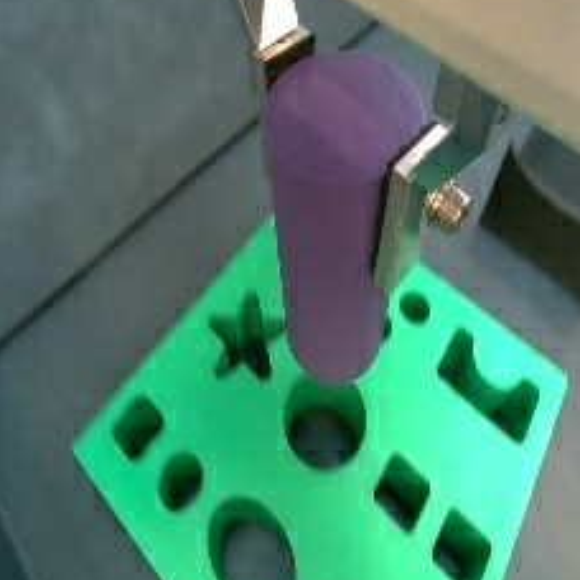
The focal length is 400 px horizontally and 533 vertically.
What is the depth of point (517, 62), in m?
0.058
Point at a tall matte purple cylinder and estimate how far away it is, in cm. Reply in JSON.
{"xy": [334, 123], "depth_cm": 11.8}
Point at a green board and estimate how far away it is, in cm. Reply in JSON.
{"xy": [451, 423], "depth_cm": 24.8}
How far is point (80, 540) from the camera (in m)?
0.258
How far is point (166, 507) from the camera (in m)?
0.227
